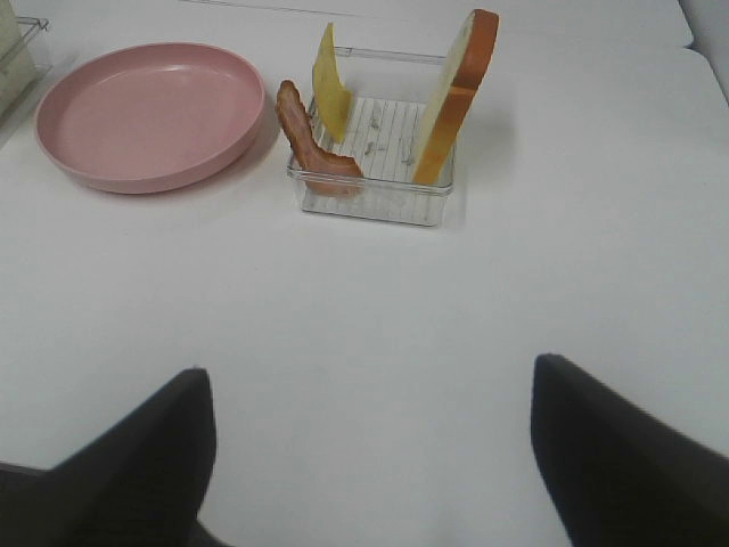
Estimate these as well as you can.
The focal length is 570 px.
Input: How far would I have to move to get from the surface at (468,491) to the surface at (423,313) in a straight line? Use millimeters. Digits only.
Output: 127
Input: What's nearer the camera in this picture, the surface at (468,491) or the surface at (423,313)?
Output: surface at (468,491)
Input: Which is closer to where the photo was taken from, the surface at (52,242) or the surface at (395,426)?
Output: surface at (395,426)
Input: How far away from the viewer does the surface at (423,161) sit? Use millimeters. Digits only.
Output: 473
